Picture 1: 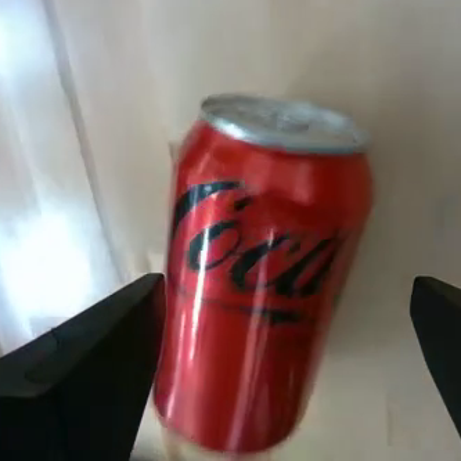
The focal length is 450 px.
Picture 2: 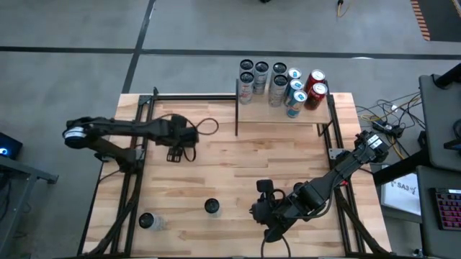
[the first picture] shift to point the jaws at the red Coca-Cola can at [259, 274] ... left 7 mm, up 3 mm
